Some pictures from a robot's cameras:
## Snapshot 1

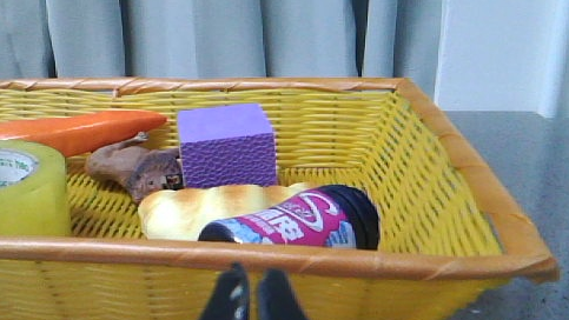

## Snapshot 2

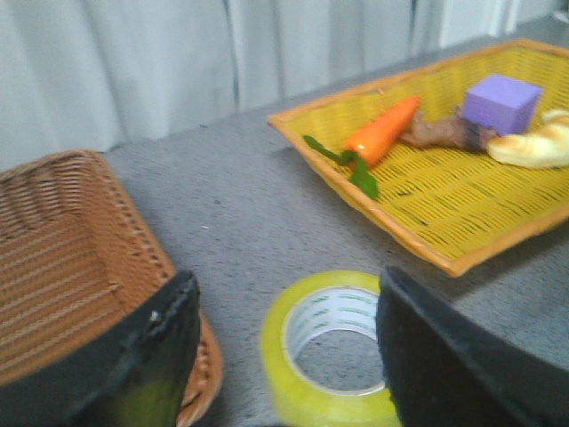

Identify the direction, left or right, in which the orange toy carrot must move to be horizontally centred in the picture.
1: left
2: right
1
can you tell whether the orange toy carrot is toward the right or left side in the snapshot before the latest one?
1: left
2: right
1
